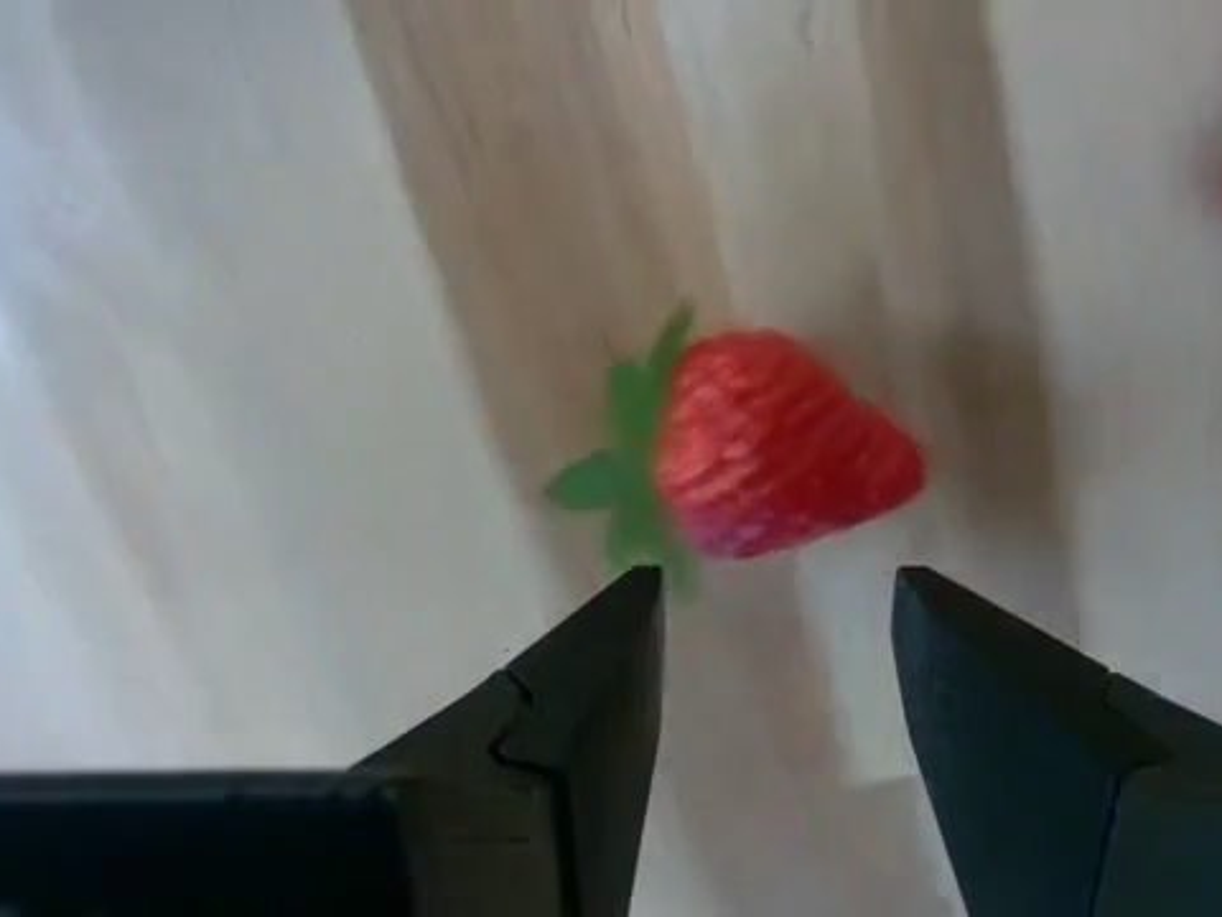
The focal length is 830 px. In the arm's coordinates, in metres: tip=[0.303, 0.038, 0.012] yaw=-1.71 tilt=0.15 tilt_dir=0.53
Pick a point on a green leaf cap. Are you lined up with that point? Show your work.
Green leaf cap: at (630, 469)
Going straight down, the gripper lands at: (796, 548)
Offset right in the picture ≈ -0.027 m
Offset up in the picture ≈ 0.012 m
Picture right, in the arm's axes = (cos(yaw), sin(yaw)) = (cos(-1.71), sin(-1.71)) = (-0.139, -0.990)
Picture up, in the arm's axes = (-sin(yaw), cos(yaw)) = (0.990, -0.139)
Move = offset right × picture right + offset up × picture up = -0.027 × (-0.139, -0.990) + 0.012 × (0.990, -0.139) = (0.016, 0.025) m
New position = tip + move = (0.303, 0.038) + (0.016, 0.025) = (0.319, 0.063) m
Length of the move = √(0.016² + 0.025²) = 0.030 m
Lined up (within 0.02 m)? 0.030 ≥ 0.02, so no
